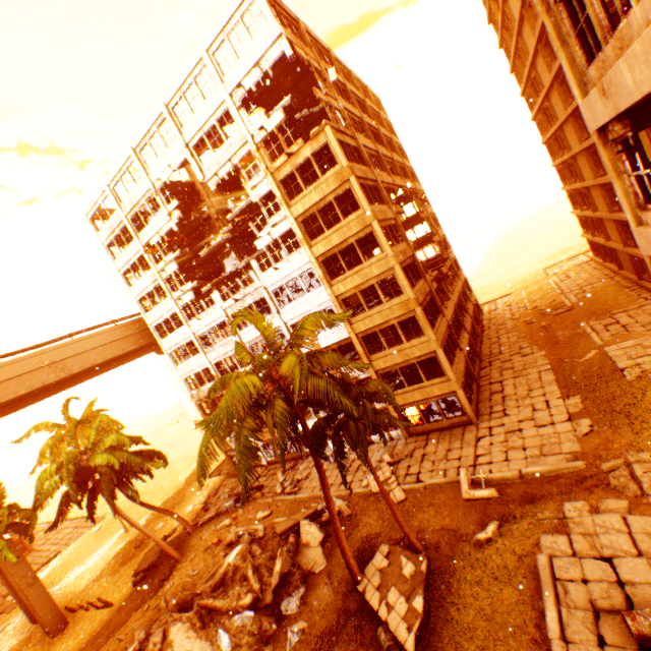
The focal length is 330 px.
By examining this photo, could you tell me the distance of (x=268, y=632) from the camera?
1412cm

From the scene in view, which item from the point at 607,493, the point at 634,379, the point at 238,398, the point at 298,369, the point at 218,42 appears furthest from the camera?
the point at 218,42

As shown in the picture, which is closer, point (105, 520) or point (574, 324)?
point (574, 324)

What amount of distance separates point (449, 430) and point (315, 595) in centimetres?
1261

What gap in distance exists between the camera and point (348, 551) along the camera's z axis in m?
14.1

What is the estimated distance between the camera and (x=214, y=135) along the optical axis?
2312cm

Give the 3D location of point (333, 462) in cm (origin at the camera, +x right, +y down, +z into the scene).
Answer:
(61, 1095, 2605)

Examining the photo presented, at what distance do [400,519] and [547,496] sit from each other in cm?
653

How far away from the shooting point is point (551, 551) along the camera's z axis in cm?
1114

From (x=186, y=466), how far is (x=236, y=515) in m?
25.4

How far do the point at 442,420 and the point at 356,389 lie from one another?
39.1ft

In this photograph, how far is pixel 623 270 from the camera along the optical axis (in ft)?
103

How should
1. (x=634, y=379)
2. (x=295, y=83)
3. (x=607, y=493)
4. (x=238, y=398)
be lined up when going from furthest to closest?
(x=295, y=83) > (x=634, y=379) > (x=607, y=493) > (x=238, y=398)

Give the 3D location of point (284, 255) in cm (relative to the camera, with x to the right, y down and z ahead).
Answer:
(-369, -623, 2912)

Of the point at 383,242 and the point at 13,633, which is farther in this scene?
the point at 13,633

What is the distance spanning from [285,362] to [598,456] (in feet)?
47.9

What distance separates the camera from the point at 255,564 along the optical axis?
17.0m

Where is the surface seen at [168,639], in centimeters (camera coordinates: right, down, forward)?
(-683, 1365, 1416)

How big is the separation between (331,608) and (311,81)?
108 ft

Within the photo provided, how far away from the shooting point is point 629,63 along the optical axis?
188 inches

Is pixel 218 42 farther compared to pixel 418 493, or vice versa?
pixel 218 42

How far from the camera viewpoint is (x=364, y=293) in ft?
125

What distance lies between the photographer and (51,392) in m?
32.7
